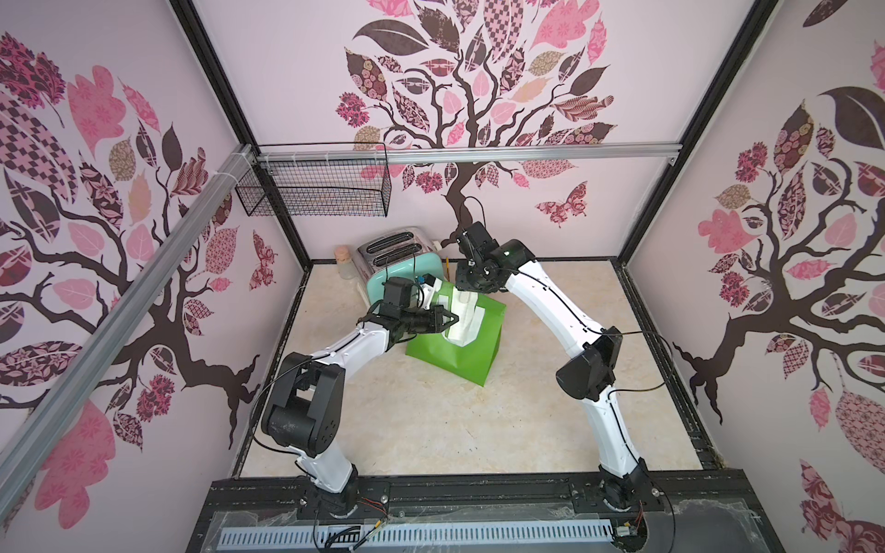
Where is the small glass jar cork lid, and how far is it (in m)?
(344, 253), 1.105 m
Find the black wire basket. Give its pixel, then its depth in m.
(267, 188), 0.978 m
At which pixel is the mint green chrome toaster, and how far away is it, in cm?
(409, 252), 100.4 cm
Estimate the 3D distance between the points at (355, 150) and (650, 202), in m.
0.93
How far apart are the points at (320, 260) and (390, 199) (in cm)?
48.5
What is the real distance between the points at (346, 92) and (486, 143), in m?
0.39
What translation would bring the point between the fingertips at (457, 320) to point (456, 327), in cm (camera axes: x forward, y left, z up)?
-0.5, 0.5, -1.8
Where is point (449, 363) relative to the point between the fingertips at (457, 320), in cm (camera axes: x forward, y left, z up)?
1.7, 2.3, -11.7
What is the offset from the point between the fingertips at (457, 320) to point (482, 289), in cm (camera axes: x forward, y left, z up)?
-9.3, -5.6, 8.2
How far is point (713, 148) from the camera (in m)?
0.88
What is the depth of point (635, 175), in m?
1.05
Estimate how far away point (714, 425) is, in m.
0.87
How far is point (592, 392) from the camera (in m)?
0.58
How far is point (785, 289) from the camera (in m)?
0.68
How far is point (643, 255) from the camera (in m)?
1.19
